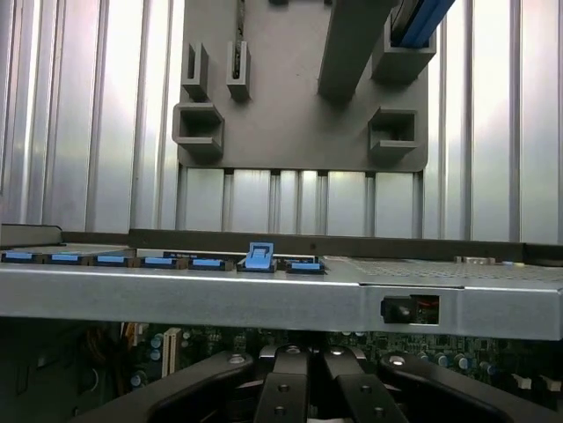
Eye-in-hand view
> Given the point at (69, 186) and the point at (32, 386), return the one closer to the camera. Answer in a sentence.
Between the point at (69, 186) and the point at (32, 386), the one that comes first in depth is the point at (32, 386).
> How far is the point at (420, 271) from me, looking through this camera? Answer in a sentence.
The photo places the point at (420, 271) at a depth of 6.6 inches.
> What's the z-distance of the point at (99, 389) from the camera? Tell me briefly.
The point at (99, 389) sits 9.3 inches from the camera.
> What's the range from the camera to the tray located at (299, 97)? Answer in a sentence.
From the lens, the tray located at (299, 97) is about 11.6 inches away.
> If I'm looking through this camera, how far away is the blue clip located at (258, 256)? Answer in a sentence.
The camera is separated from the blue clip located at (258, 256) by 6.1 inches.
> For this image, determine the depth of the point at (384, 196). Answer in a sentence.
The distance from the camera to the point at (384, 196) is 11.4 inches.
